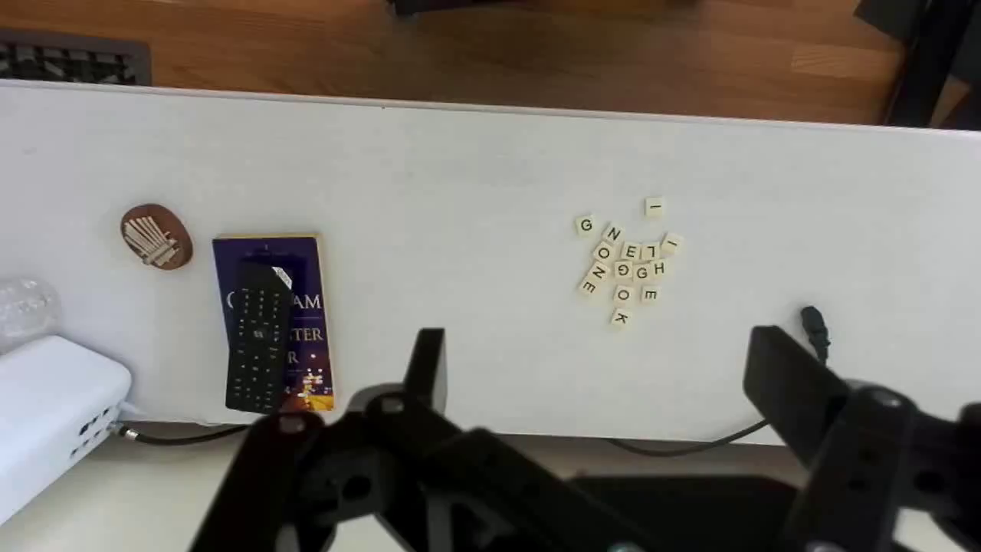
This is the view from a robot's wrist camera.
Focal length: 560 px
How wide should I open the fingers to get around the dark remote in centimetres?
The dark remote is approximately 5.8 cm in width.
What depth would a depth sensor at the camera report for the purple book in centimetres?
Relative to the camera, the purple book sits at a depth of 57.1 cm.
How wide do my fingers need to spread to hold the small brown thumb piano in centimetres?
To grasp the small brown thumb piano, the gripper must open about 7.5 cm.
